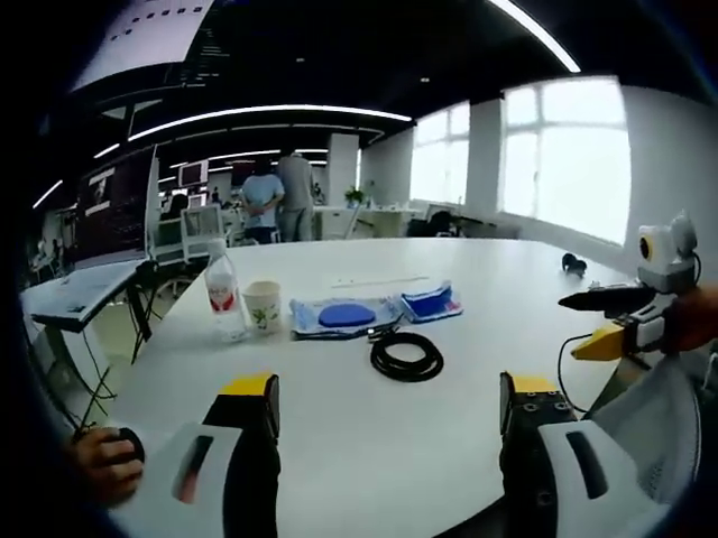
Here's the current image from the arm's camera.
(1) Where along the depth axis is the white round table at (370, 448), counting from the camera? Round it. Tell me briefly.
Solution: Somewhere near 21 centimeters.
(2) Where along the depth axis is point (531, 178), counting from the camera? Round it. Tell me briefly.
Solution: Somewhere near 224 centimeters.
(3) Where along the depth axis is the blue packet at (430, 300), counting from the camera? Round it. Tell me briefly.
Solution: Somewhere near 50 centimeters.
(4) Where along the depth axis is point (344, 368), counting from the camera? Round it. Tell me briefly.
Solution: Somewhere near 33 centimeters.
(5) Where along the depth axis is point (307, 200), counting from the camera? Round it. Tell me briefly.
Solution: Somewhere near 261 centimeters.
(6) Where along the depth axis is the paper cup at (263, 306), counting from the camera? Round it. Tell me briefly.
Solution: Somewhere near 36 centimeters.
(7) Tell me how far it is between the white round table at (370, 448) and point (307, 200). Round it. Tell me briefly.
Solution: Somewhere around 278 centimeters.
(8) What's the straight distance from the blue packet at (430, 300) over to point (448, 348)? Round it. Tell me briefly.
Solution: Around 13 centimeters, point to point.
